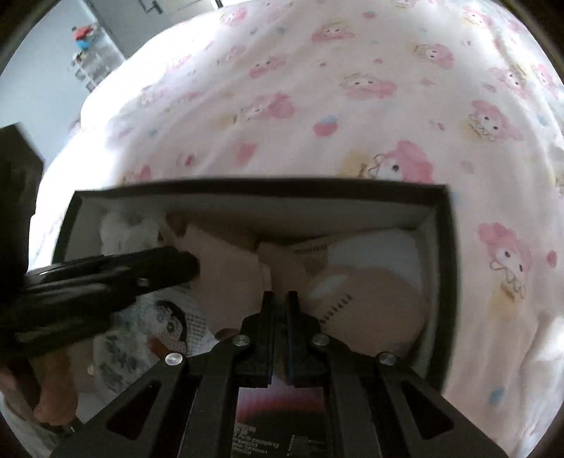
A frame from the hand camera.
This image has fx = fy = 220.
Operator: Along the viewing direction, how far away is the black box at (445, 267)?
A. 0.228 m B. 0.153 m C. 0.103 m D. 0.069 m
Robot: D
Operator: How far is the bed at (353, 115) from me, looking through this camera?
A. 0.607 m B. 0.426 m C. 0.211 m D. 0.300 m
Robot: C
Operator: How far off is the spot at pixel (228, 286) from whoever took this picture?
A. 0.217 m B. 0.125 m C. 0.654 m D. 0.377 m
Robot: B
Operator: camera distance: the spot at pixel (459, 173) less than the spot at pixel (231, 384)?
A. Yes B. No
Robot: B
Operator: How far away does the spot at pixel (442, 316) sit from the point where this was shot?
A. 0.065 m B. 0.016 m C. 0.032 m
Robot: A
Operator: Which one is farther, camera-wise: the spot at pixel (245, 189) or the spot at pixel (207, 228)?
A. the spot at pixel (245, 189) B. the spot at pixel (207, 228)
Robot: B
